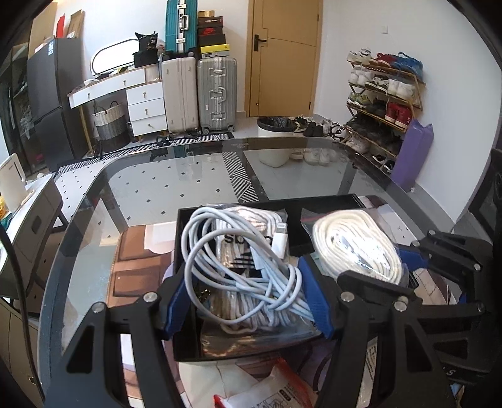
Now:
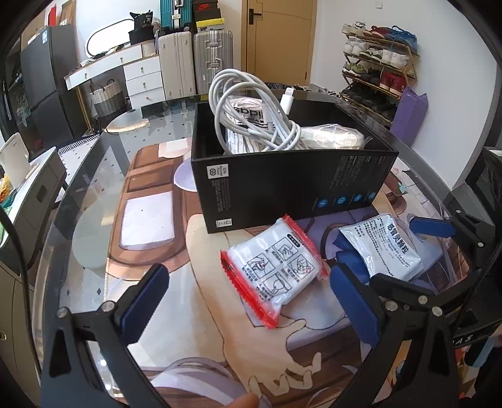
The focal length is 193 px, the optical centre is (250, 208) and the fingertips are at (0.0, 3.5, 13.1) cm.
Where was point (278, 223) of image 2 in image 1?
[272, 377]
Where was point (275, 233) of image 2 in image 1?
[268, 388]
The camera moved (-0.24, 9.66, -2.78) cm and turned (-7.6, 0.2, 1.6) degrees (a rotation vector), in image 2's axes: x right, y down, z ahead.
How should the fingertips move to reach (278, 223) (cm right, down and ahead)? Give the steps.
In image 1: (272, 377)
Lens distortion: too large to triangulate
Estimated depth ≈ 14.0 cm
Right of the camera = (x − centre x) × depth / focal length = (278 − 250) × 14.0 / 193 = 2.0 cm
Down from the camera = (y − centre y) × depth / focal length = (223 − 208) × 14.0 / 193 = 1.1 cm
Offset = (right, down, depth) − fingertips = (2.0, 1.1, 14.0) − (0.0, 3.5, 13.1) = (2.0, -2.4, 0.9) cm
Between the fingers? no
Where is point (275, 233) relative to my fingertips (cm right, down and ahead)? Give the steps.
In image 1: (268, 388)
Lens distortion: too large to triangulate
Estimated depth ≈ 13.4 cm
Right of the camera = (x − centre x) × depth / focal length = (275 − 250) × 13.4 / 193 = 1.7 cm
Down from the camera = (y − centre y) × depth / focal length = (233 − 208) × 13.4 / 193 = 1.7 cm
Offset = (right, down, depth) − fingertips = (1.7, 1.7, 13.4) − (0.0, 3.5, 13.1) = (1.7, -1.8, 0.3) cm
Between the fingers? maybe
